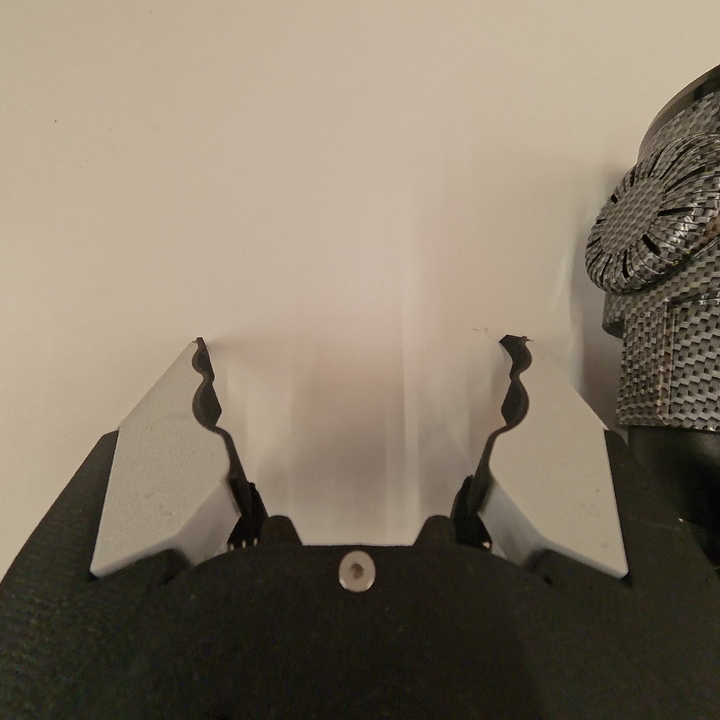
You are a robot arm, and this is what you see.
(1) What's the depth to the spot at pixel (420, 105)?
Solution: 16.5 cm.
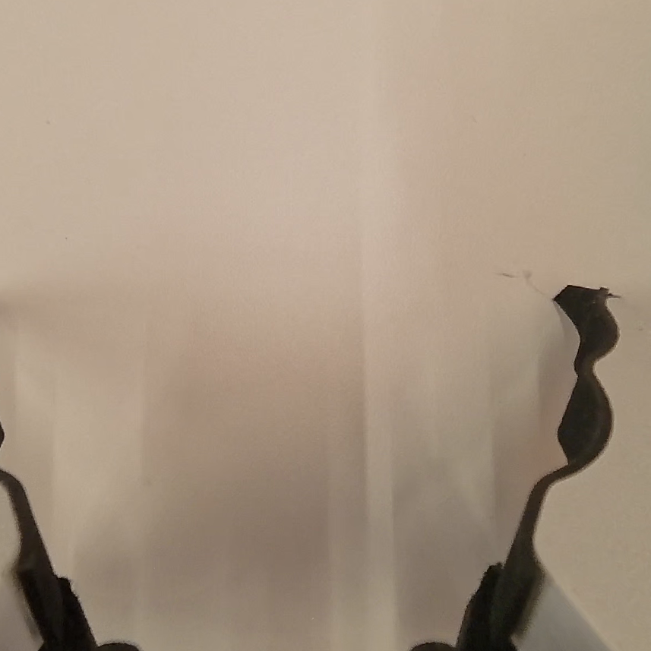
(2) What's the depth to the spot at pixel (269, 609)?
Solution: 13.2 cm.
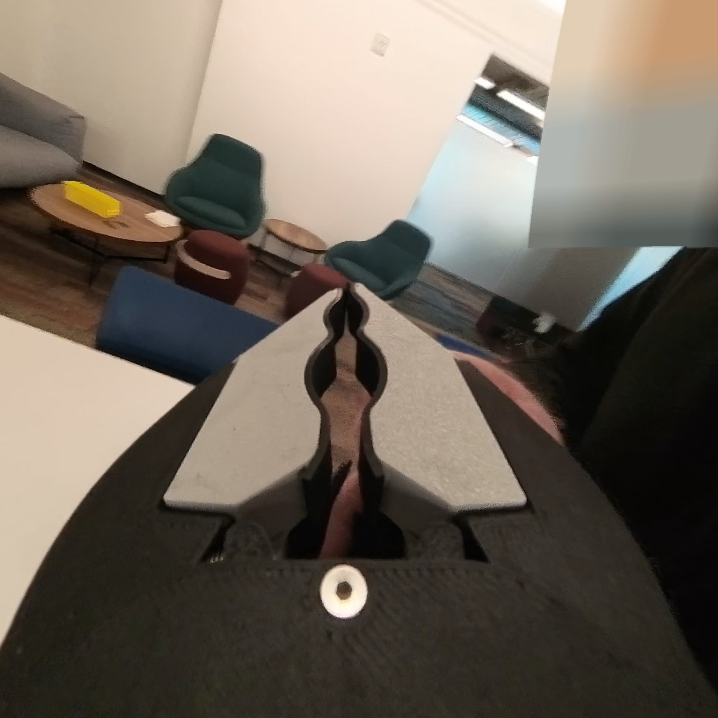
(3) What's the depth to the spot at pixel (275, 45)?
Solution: 289.9 cm.
